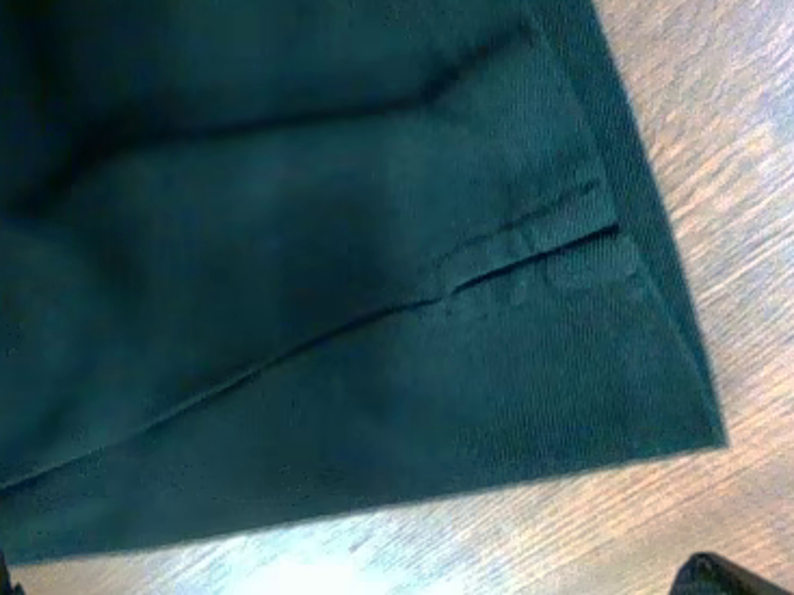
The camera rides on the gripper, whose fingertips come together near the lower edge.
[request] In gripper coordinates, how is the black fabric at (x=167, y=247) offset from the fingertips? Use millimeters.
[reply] Left 50 mm / up 9 mm / forward 119 mm
